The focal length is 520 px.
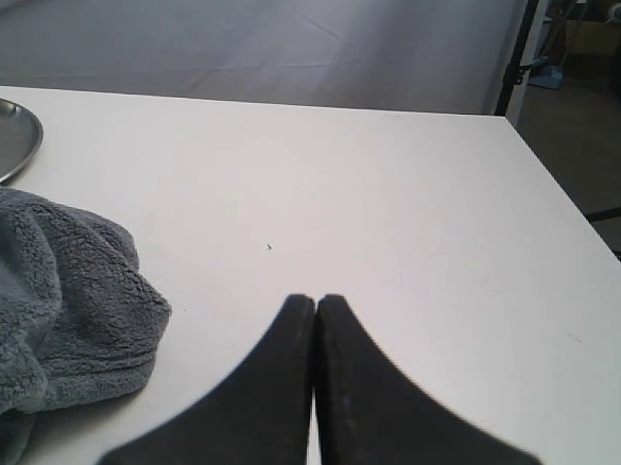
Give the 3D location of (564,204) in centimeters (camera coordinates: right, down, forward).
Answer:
(25.3, -2.8, 52.6)

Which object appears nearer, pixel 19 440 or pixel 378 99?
pixel 19 440

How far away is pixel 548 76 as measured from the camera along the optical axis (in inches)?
114.55

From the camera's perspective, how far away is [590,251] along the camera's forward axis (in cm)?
46.4

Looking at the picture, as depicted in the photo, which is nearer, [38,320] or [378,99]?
[38,320]

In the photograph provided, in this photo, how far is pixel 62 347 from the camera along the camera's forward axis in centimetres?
27.2

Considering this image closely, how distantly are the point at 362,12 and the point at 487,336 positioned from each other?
843 millimetres

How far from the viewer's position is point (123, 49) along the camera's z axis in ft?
3.481

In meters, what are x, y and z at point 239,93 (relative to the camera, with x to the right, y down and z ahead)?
(-0.153, -0.298, 1.115)

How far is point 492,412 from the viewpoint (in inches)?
12.47

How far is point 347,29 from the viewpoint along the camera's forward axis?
3.449 ft

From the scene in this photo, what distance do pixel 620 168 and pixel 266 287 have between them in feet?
7.427

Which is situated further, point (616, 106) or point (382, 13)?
point (616, 106)

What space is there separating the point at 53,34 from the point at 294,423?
46.37 inches

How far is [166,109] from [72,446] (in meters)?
0.431

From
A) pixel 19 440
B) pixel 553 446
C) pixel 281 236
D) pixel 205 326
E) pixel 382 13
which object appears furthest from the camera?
pixel 382 13

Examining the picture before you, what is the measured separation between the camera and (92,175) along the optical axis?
1.589 ft

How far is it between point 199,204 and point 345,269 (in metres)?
0.147

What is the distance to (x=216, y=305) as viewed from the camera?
366 mm

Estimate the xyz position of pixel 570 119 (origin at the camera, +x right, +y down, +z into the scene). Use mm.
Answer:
(1282, -559, 2586)

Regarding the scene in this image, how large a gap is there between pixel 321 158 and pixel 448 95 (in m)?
0.681

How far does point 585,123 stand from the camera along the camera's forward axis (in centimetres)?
256.6

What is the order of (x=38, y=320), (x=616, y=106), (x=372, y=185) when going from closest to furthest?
(x=38, y=320), (x=372, y=185), (x=616, y=106)
